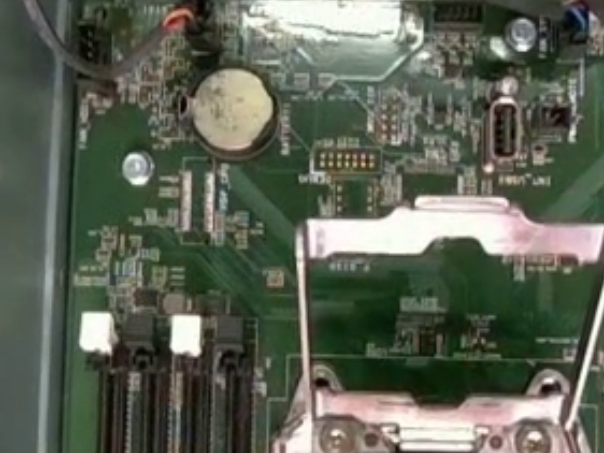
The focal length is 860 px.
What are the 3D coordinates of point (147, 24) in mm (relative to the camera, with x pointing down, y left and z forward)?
(-50, 38, 218)

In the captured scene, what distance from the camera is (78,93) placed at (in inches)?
8.61

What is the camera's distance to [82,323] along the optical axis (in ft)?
0.638

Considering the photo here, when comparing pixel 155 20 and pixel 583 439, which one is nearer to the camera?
pixel 583 439

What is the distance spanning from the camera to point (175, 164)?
0.215 m

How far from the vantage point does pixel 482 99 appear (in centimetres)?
21.0

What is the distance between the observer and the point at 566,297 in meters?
0.203

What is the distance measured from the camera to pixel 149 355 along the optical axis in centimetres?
19.6

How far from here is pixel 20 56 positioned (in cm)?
19.3

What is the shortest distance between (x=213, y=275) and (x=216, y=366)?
23 millimetres

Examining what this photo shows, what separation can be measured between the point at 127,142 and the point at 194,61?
26mm

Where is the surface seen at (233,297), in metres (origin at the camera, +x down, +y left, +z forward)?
(0.017, 0.017, 0.210)

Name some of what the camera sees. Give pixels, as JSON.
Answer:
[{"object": "cpu cover", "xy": [458, 224]}]

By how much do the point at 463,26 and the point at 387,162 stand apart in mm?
38

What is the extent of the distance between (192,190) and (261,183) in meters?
0.017

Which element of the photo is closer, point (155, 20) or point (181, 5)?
point (181, 5)

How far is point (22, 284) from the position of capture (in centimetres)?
19.5
